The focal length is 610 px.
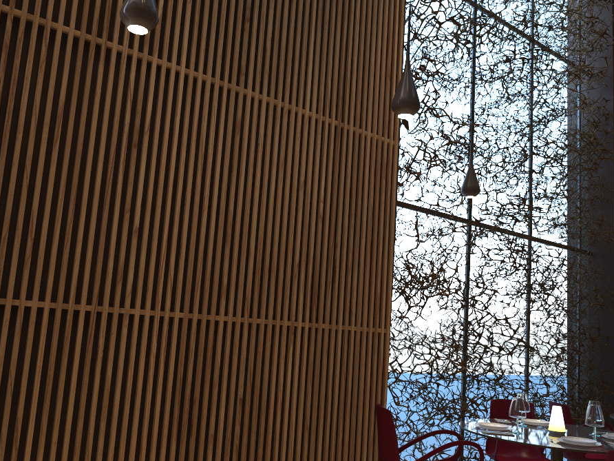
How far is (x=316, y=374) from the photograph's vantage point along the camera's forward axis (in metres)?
5.40

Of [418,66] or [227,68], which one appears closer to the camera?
[227,68]

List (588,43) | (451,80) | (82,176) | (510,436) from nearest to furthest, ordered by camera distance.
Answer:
(82,176) → (510,436) → (451,80) → (588,43)

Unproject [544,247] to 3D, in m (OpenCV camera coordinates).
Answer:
(3.40, 0.24, 8.76)

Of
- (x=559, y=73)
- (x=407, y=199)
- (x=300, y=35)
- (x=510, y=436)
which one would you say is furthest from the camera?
(x=559, y=73)

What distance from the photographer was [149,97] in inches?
183

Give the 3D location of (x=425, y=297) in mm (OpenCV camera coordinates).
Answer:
(1253, 705, 6431)

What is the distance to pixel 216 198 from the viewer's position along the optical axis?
4.92m

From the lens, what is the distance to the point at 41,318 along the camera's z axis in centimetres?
407

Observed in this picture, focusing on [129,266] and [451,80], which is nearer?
[129,266]

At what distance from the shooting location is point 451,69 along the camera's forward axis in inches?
306

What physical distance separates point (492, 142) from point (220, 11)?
4455 millimetres

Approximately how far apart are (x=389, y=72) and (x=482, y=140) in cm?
201

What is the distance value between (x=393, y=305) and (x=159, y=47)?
12.0 feet

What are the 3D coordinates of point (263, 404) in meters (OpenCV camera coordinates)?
(-0.36, 1.44, 5.02)

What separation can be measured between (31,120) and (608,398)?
27.2 feet

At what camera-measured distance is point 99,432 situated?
4204mm

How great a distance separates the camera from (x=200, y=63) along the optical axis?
494cm

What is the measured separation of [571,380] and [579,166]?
323 centimetres

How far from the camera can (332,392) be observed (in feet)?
18.2

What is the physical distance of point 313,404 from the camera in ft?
17.6

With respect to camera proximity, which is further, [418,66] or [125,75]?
[418,66]

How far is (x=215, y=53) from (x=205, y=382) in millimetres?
2683
